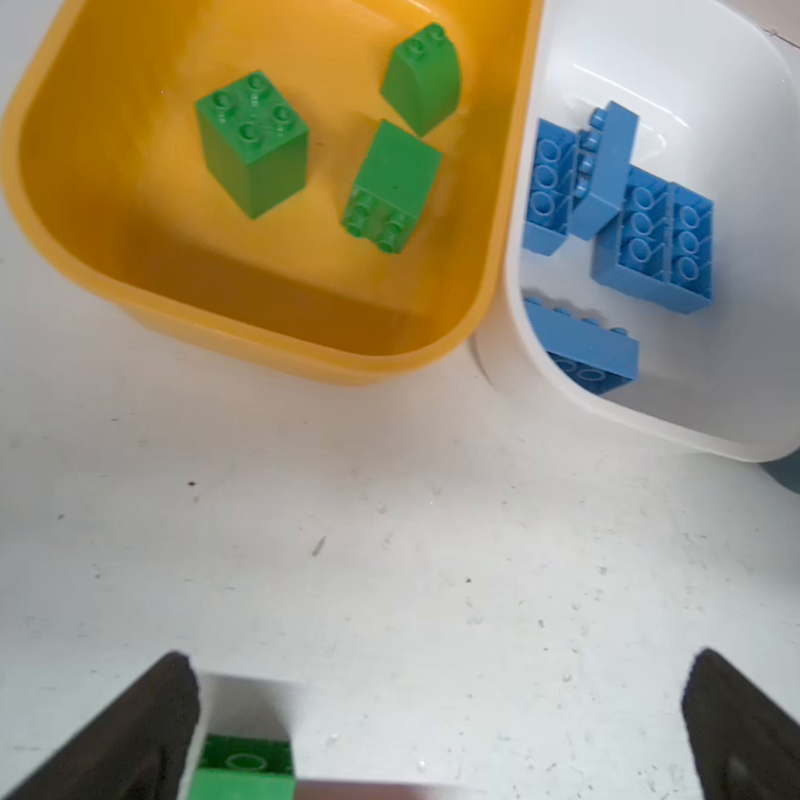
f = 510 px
Suppose a detector swapped the horizontal pixel positions of the green brick at 422,77 and the green lego at 255,134, with x growing rightward. Would the x-value it gives the green lego at 255,134 be too large or too small?
(A) too large
(B) too small
Answer: (A) too large
If this photo were rotated 360 degrees, which side would the yellow tub at 276,291 be on, right or left?
(A) right
(B) left
Answer: (B) left
Working rightmost-first in the camera view, which should be grasped before the other, the green brick at 422,77 or the green lego at 255,134?
(A) the green lego
(B) the green brick
Answer: (B) the green brick
Which half of the picture (right or left) would you mask so that the part of the yellow tub at 276,291 stays visible?
(A) right
(B) left
Answer: (A) right
